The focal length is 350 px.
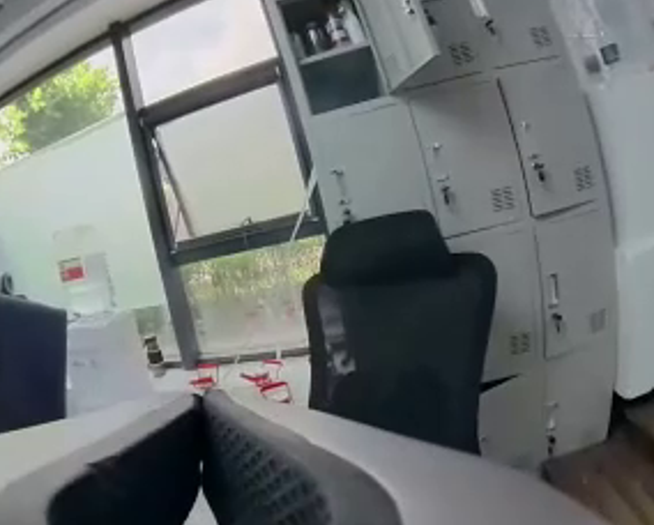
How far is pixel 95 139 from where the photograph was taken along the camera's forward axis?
1792 mm

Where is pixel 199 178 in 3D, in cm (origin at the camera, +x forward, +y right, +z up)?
(192.2, -73.5, 49.7)

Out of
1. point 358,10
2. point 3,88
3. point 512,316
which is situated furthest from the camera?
point 3,88

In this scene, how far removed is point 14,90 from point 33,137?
17.86 inches

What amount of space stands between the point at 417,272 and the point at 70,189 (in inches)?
85.03

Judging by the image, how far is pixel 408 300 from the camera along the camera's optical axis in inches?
39.53

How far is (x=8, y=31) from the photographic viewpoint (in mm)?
1278

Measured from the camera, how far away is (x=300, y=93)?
3.467 ft

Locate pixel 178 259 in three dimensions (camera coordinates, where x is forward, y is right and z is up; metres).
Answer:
(1.890, -0.843, 0.008)

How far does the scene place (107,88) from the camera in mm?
1756

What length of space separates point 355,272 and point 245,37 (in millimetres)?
1587

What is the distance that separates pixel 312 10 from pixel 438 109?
577mm

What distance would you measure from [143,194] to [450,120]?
1.60 meters

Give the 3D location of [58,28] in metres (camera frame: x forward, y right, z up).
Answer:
(1.418, -1.547, 1.467)

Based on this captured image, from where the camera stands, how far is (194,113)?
1.84m

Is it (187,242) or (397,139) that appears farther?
(187,242)

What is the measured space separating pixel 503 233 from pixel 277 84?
138.2cm

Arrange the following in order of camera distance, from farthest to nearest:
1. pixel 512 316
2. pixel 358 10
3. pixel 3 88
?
pixel 3 88 → pixel 512 316 → pixel 358 10

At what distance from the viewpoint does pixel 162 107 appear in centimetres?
173.5

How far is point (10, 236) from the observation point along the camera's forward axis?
1908mm

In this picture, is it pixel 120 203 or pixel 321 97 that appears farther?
pixel 120 203

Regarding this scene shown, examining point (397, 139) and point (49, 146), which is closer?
point (397, 139)

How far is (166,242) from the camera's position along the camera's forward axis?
186.1 cm
